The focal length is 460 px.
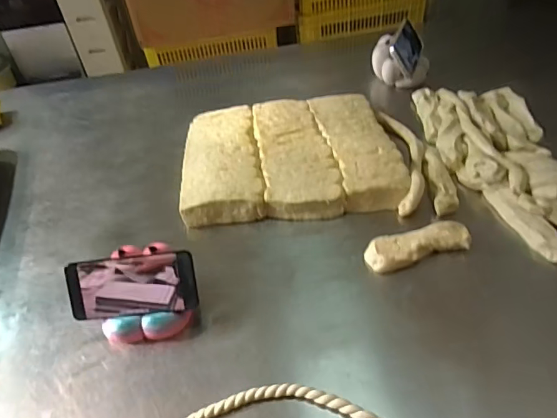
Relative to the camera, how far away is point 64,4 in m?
2.092

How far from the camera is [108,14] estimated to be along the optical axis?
2196 mm

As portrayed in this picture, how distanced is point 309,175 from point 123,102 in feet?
1.771

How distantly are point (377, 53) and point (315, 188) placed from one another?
0.420 metres

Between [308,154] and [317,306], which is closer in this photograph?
[317,306]

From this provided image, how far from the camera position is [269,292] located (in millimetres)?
632

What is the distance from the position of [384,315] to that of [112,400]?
0.344m

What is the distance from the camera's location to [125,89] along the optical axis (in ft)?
3.516

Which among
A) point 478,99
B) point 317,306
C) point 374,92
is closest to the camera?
point 317,306

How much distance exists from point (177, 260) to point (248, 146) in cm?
28.8

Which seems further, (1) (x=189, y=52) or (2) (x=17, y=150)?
(1) (x=189, y=52)

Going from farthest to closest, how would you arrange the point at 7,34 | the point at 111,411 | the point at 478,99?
1. the point at 7,34
2. the point at 478,99
3. the point at 111,411

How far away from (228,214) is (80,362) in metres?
0.285

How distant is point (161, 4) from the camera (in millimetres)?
1905

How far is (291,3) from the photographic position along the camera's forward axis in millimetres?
2004

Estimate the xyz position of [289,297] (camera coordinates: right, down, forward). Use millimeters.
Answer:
(15, 122, 626)

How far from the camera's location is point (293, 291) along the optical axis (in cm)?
63.1

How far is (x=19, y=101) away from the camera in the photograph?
3.567 ft

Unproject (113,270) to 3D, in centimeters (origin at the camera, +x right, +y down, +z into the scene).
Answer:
(-20.5, 7.6, 56.8)

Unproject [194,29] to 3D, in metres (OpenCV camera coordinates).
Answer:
(-0.364, -0.783, 1.988)

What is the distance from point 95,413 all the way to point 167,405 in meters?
0.081

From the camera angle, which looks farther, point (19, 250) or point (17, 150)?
point (17, 150)

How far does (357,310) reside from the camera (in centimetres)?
60.4
